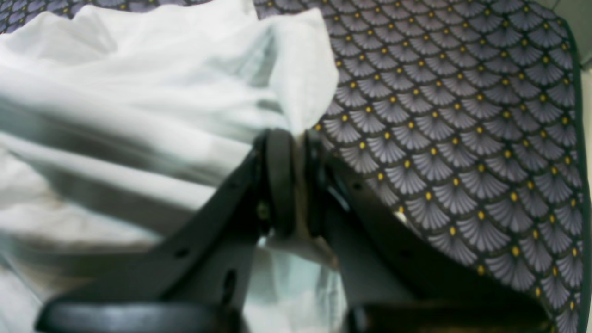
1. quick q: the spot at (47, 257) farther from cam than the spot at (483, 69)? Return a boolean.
false
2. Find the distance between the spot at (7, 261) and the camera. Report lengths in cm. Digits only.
13.9
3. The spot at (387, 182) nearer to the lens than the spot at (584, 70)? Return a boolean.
true
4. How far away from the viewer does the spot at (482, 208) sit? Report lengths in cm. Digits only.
19.1
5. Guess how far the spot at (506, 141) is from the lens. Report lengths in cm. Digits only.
21.4
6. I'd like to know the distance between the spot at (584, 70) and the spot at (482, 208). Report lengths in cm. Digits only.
20.7
